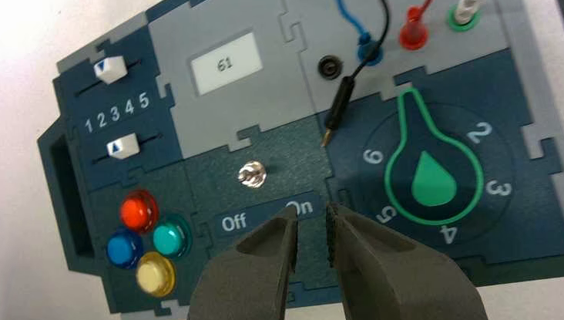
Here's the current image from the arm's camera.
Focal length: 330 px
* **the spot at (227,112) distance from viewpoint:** 9 inches
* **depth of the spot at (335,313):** 11 inches
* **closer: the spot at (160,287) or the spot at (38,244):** The spot at (160,287)
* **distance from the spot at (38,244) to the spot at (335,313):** 16 inches
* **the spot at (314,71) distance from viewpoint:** 8 inches
